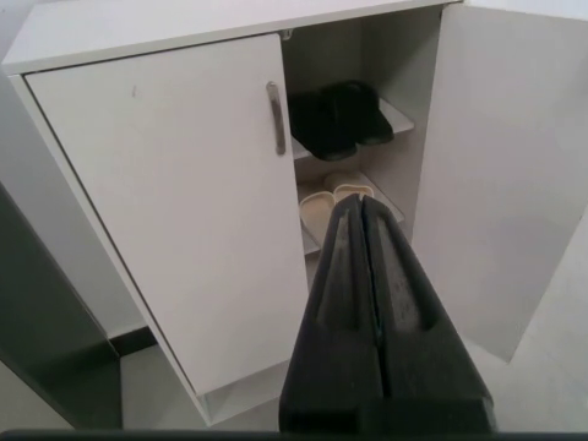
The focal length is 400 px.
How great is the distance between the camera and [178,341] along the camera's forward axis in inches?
25.77

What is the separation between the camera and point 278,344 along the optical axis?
750 mm

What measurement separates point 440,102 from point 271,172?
29.0cm

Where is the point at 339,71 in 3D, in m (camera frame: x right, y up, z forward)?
(0.089, 0.284, 0.762)

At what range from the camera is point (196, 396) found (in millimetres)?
765

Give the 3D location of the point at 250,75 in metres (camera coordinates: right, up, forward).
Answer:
(-0.046, 0.158, 0.442)

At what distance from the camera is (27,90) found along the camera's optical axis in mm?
385

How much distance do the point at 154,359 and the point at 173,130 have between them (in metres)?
0.707

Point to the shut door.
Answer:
(170,210)

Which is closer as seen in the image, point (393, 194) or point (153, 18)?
point (153, 18)

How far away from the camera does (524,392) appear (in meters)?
0.842

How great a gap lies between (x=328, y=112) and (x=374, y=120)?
0.077m

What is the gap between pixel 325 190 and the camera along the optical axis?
84.6 cm

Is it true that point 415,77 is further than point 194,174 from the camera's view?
Yes

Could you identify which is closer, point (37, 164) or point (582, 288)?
point (37, 164)

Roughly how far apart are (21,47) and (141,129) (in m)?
0.125

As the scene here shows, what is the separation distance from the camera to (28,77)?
38.0 centimetres

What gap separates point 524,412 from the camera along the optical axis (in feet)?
2.674
